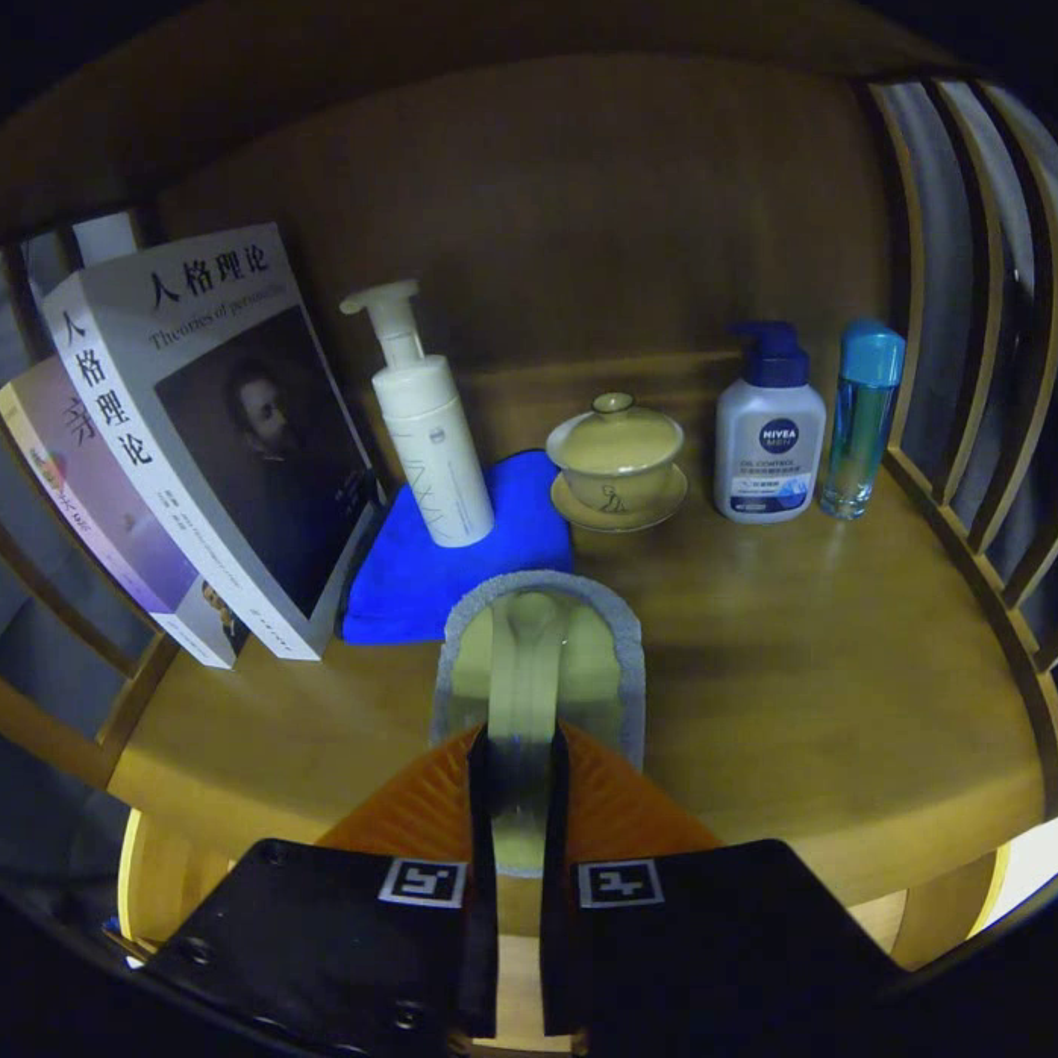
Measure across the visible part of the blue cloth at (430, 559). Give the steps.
Real size ≈ 13.2 cm
Endpoints: (351, 583), (565, 521)
Apparent size = √((565 - 351)² + (583 - 521)²) = 223 px
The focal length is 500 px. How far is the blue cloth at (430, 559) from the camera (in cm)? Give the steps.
Depth = focal length · real size / apparent size = 500 · 13.2 / 223 = 29.6 cm
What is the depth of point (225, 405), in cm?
20.0
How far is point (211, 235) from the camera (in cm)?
16.8
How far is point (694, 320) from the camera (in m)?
0.28
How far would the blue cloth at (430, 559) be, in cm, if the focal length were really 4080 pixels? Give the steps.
Depth = focal length · real size / apparent size = 4080 · 13.2 / 223 = 241.5 cm
